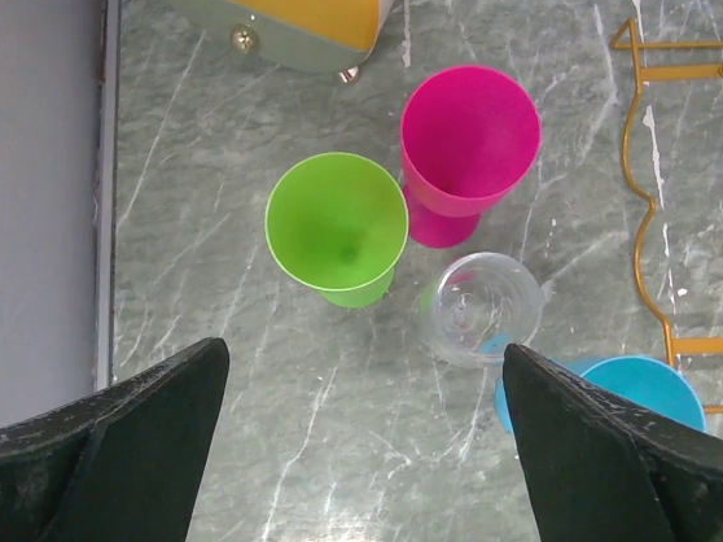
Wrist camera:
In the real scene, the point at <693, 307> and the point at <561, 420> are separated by 42.6 cm, point to point.
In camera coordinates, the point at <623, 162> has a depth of 46.4 cm.
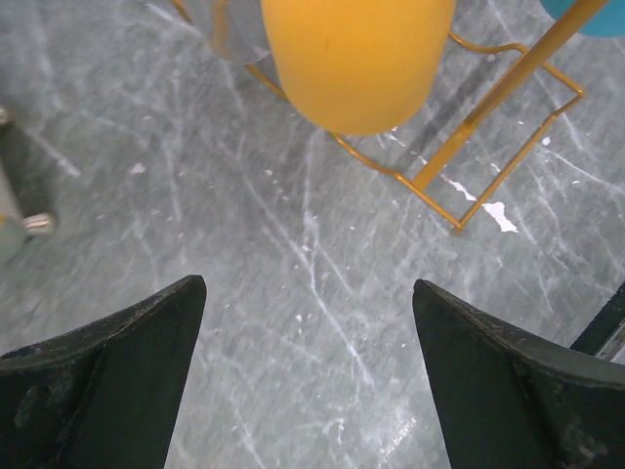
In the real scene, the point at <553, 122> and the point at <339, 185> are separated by 20.9 cm, point to point.
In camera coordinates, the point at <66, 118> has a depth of 39.6 cm.
